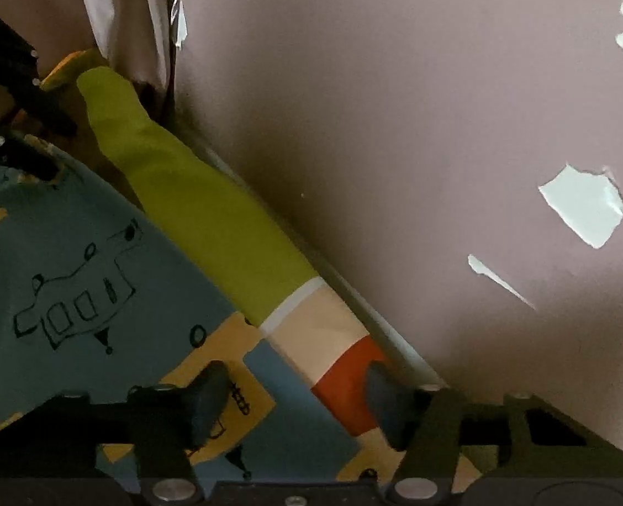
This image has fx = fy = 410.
Tell me how far into the scene the surface at (339, 116) sits, measured from the camera. Use a full sentence.
Measured from the camera, the surface at (339, 116) is 217 mm away.
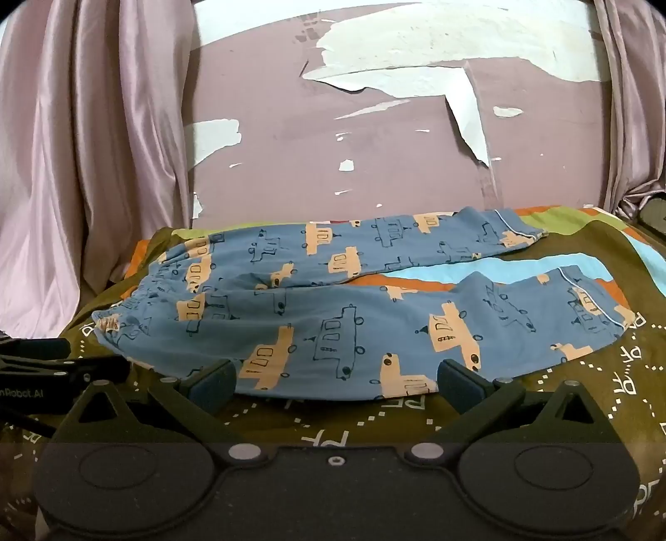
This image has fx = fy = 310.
Tell me how far into the scene the surface at (291, 102) sits, measured from the camera. Use a full sentence.
Measured from the camera, the surface at (291, 102) is 496 mm away.
